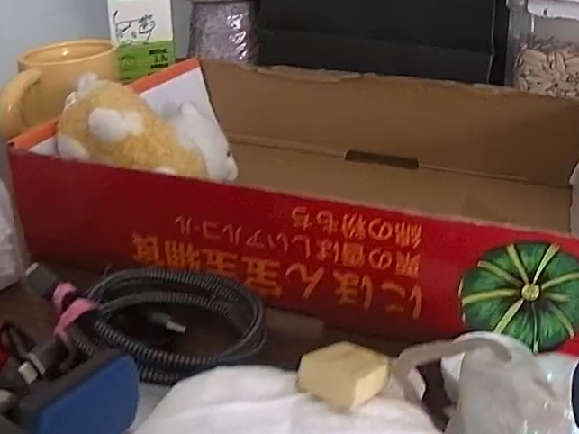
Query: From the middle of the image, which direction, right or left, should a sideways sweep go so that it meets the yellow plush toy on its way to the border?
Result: left
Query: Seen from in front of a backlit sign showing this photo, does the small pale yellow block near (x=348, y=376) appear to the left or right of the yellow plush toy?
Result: right
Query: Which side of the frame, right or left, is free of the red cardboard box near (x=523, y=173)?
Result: left
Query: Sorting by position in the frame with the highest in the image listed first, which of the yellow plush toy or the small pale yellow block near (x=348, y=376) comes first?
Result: the yellow plush toy
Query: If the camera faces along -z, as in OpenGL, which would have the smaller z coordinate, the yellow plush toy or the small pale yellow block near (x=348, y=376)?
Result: the yellow plush toy
